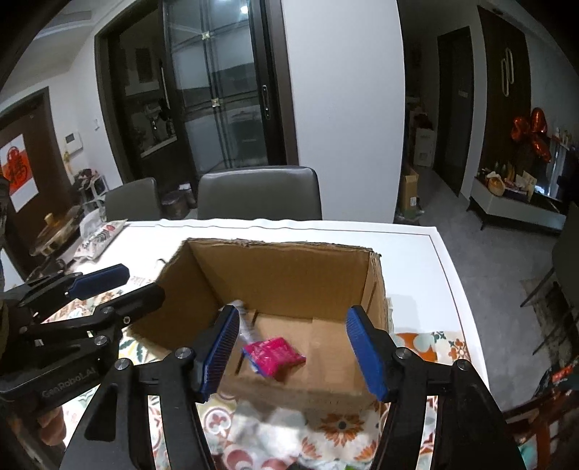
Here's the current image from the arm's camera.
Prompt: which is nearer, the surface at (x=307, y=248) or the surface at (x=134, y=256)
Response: the surface at (x=307, y=248)

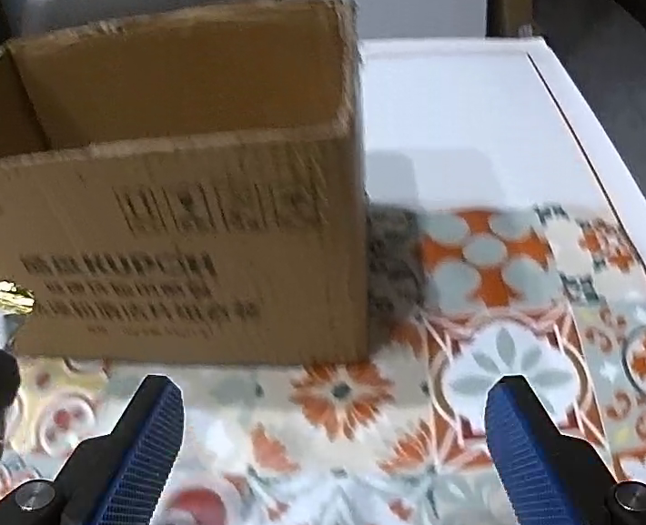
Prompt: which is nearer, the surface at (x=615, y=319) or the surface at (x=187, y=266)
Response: the surface at (x=187, y=266)

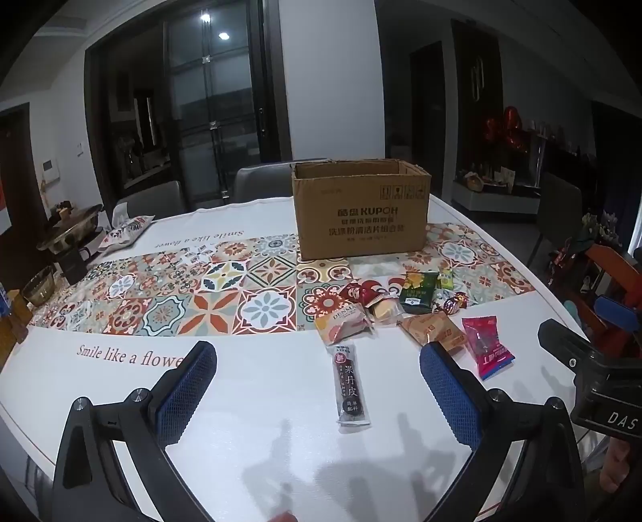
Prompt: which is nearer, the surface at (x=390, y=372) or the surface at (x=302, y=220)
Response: the surface at (x=390, y=372)

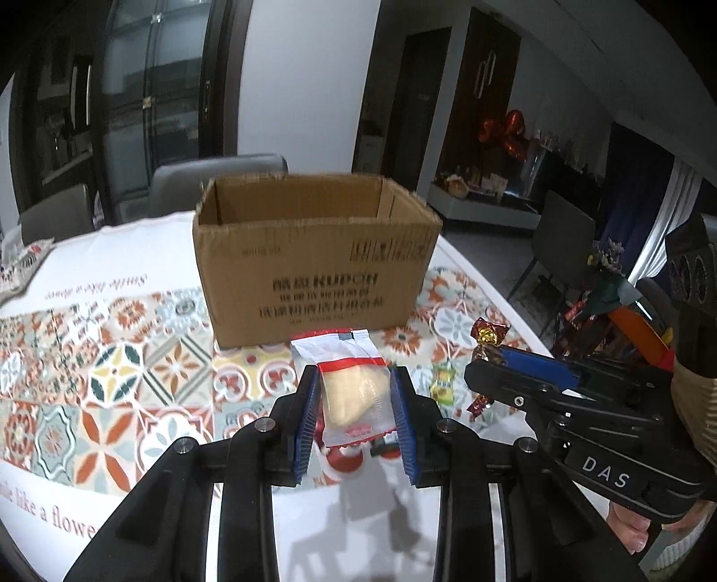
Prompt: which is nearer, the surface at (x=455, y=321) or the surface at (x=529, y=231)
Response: the surface at (x=455, y=321)

